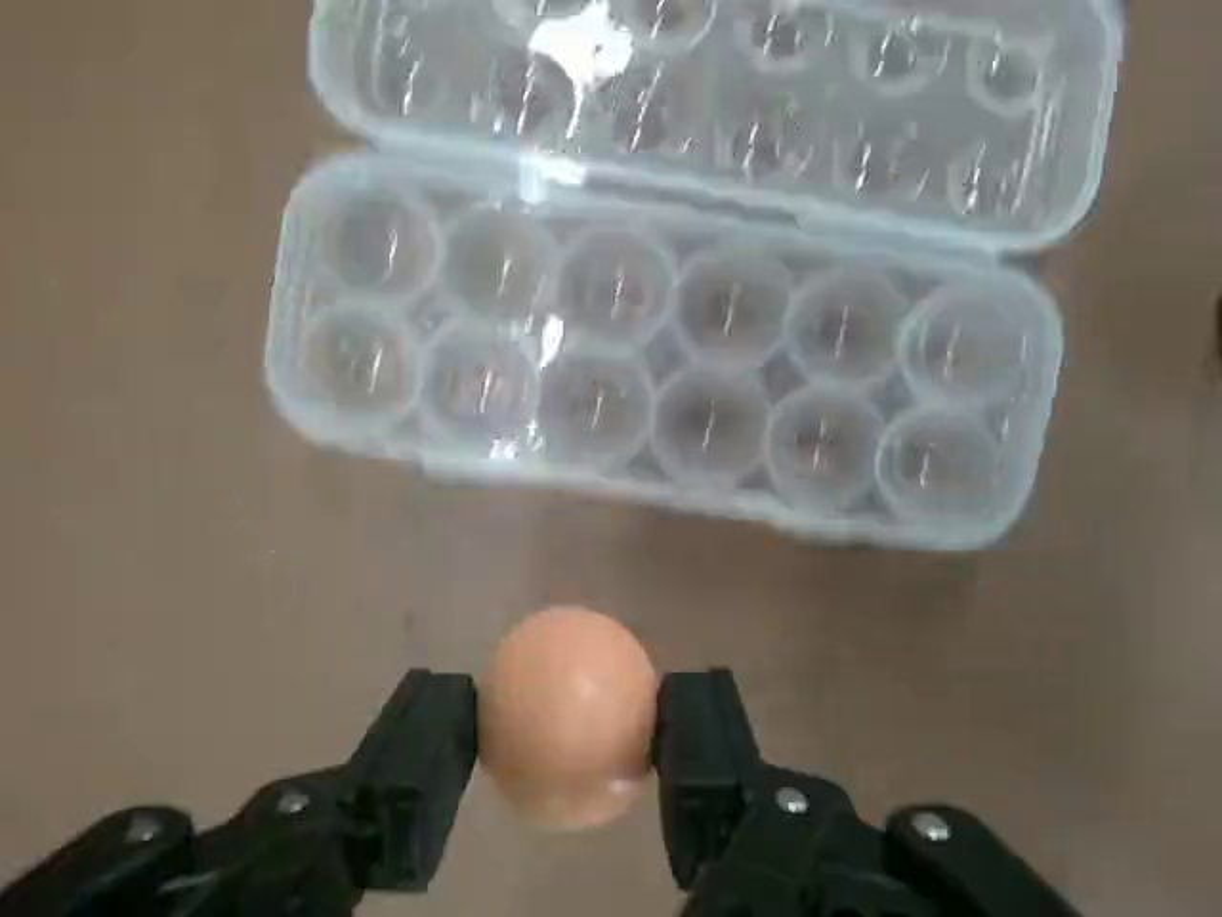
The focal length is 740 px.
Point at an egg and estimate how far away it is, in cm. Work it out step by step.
Pixel: (569, 679)
Endpoints: (568, 608), (568, 830)
Size in the image = 830 - 608 = 222 px
True size ≈ 3.9 cm
Distance from the camera = focal length * true size / size in the image = 740 * 3.9 / 222 = 13.0 cm
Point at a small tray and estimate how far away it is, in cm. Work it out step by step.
Pixel: (516, 323)
Endpoints: (275, 283), (1049, 413)
Size in the image = sqrt((1049 - 275)^2 + (413 - 283)^2) = 785 px
True size ≈ 30.0 cm
Distance from the camera = focal length * true size / size in the image = 740 * 30.0 / 785 = 28.3 cm
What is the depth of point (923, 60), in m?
0.292
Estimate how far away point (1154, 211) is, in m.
0.307
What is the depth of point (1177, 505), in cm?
32.5
